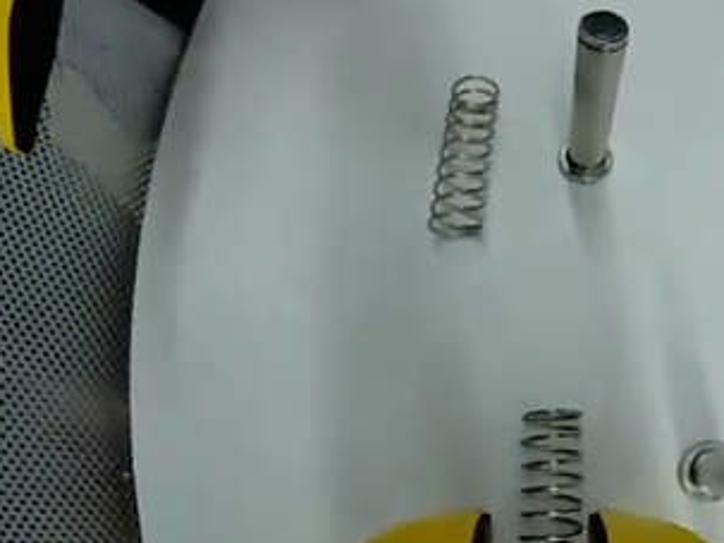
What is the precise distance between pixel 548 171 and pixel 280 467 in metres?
0.12

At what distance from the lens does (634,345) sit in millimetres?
119

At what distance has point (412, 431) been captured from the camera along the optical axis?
132mm

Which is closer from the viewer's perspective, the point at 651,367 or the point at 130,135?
the point at 651,367

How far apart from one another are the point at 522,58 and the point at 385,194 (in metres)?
0.07

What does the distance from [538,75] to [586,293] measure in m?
0.08

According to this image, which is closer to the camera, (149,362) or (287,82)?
(149,362)

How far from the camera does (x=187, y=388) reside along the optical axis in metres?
0.16

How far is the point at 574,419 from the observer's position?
0.12 metres

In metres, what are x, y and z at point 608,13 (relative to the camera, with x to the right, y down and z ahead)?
(0.050, -0.059, 0.093)

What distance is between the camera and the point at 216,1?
248 millimetres

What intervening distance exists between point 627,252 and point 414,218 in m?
0.06

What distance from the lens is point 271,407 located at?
149 mm

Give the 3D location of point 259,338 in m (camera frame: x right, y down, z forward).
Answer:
(-0.033, 0.020, 0.158)

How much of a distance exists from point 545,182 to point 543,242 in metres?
0.02

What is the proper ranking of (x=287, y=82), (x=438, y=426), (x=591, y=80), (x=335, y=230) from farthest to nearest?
(x=287, y=82)
(x=335, y=230)
(x=438, y=426)
(x=591, y=80)

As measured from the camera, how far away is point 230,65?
0.708ft

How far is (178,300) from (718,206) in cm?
18.3

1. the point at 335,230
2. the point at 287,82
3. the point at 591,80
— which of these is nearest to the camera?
the point at 591,80

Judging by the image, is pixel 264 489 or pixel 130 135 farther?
pixel 130 135

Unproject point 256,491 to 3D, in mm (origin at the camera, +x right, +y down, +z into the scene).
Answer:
(-35, 64, 141)

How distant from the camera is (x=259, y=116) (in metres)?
0.20

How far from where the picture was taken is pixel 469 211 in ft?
0.49
